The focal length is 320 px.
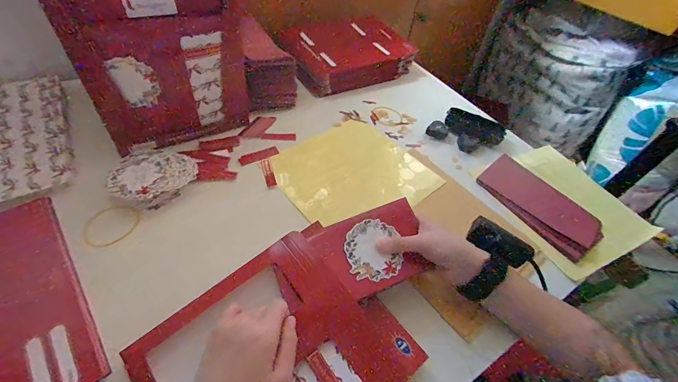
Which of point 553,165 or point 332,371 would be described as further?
point 553,165

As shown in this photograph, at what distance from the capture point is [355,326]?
33.4 centimetres

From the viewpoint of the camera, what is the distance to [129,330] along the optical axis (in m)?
0.35

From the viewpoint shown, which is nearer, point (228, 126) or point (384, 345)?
point (384, 345)

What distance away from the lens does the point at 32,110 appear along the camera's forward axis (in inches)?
19.49

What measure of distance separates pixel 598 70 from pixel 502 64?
311 millimetres

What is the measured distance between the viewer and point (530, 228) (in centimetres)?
48.3

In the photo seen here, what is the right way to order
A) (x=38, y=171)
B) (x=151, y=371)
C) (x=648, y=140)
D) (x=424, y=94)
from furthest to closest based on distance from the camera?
(x=648, y=140) → (x=424, y=94) → (x=38, y=171) → (x=151, y=371)

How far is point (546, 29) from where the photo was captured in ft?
3.82

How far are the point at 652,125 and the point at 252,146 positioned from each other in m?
1.36

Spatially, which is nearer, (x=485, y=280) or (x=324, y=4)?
(x=485, y=280)

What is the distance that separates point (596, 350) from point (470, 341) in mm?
127

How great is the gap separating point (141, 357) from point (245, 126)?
1.222ft

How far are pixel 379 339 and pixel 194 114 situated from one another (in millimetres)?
408

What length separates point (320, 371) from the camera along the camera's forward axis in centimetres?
30.0

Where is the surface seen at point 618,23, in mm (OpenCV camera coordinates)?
(884, -528, 1006)

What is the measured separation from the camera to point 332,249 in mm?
363

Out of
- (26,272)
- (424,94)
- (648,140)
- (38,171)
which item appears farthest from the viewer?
(648,140)

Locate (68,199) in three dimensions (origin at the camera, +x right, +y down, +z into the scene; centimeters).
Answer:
(-35.4, 1.2, 41.7)

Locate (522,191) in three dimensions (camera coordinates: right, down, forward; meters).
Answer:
(0.302, 0.001, 0.523)

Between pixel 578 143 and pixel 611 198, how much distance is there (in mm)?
889

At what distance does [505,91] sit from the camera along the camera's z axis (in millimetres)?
1293

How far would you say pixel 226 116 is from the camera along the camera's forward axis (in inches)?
20.67
